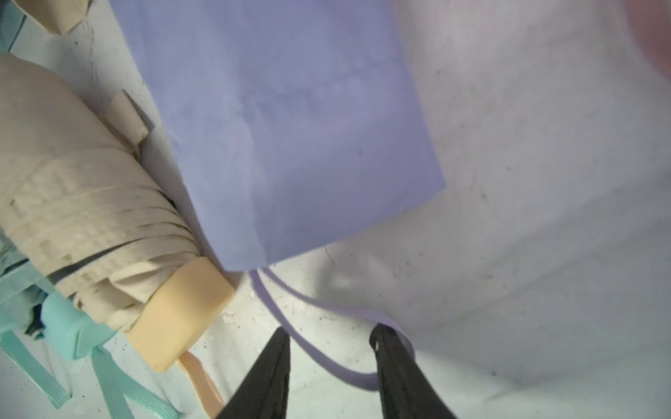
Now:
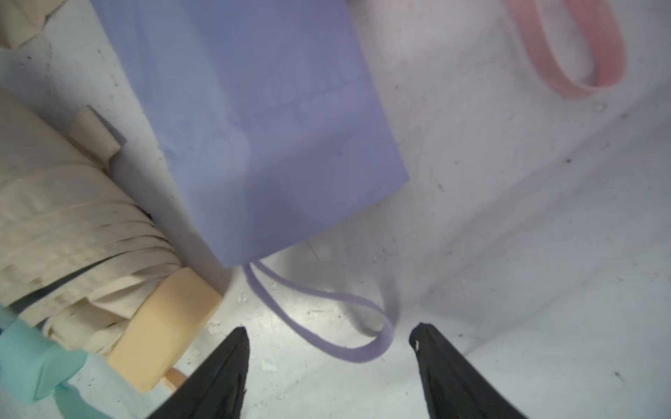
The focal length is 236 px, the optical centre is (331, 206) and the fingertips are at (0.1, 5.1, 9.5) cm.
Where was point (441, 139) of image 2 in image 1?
[493, 139]
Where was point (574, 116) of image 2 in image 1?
out of view
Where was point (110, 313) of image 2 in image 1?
[128, 295]
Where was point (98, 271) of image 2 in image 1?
[118, 254]
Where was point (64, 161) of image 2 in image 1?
[96, 144]
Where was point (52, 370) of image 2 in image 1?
[86, 336]
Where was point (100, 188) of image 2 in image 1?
[126, 173]
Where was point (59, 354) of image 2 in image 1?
[91, 324]
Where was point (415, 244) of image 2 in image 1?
[447, 261]
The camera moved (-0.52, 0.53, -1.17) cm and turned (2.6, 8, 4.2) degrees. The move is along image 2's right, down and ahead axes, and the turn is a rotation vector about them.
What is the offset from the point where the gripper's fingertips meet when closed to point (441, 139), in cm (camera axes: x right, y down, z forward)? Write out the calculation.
Match in image 1: (493, 139)
Lens distortion: small
Without the rotation = (493, 139) rotated by (-2.6, -8, -4.2) degrees = (443, 146)
Disparity in y = 146 − 139 = 7 px, too small to triangulate
Depth ≈ 9.8 cm
Right of the camera ≈ 4.6 cm
Down from the camera ≈ -2.6 cm
From the fingertips = (right, down, depth) − fingertips = (4.6, -2.6, 9.8) − (0.1, 5.1, 9.5) = (4.5, -7.7, 0.3) cm
Between the fingers? no
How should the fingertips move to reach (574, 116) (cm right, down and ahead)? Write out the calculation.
Match in image 1: out of view, so can't triangulate
Depth ≈ 8.9 cm
Right of the camera ≈ 9.2 cm
Down from the camera ≈ -3.2 cm
From the fingertips = (right, down, depth) − fingertips = (9.2, -3.2, 8.9) − (0.1, 5.1, 9.5) = (9.1, -8.3, -0.6) cm
Between the fingers? no
